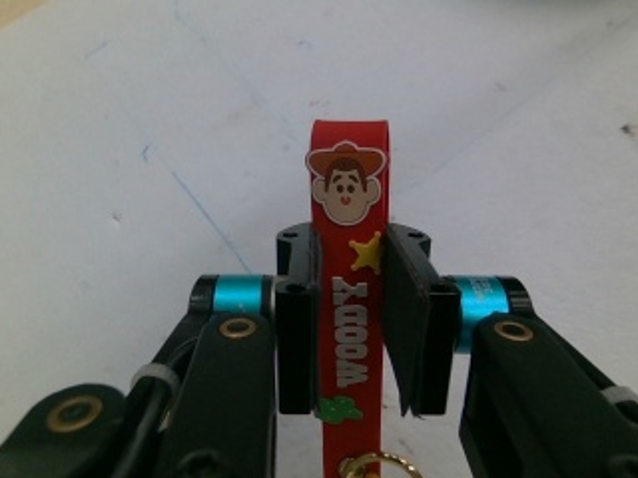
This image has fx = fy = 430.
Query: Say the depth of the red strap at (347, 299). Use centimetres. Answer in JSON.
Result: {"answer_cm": 10}
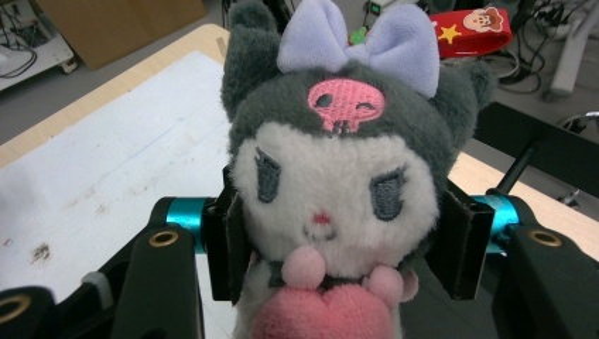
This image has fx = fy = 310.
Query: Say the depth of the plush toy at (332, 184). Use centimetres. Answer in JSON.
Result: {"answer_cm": 6}
